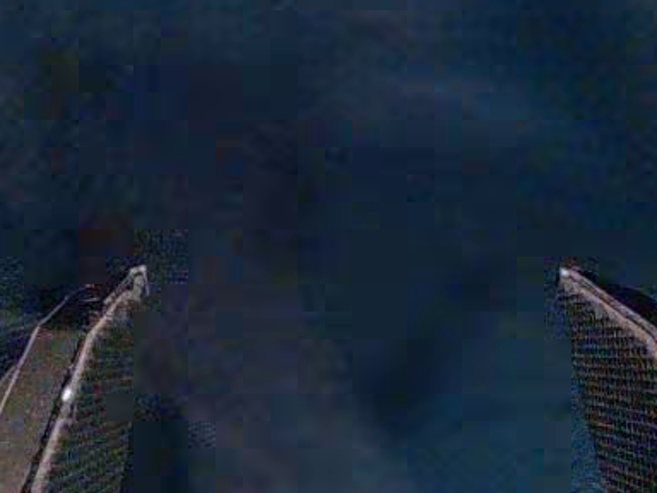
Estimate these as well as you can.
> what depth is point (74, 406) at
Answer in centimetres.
7.5 cm.
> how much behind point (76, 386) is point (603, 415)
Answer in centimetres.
2.6 cm.
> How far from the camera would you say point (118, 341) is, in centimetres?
9.1 cm.
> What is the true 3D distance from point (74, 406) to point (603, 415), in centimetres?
7.0 cm.
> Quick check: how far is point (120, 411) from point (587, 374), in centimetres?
6.7 cm.
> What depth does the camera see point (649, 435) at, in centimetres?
8.7 cm.
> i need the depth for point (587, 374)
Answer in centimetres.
10.6 cm.
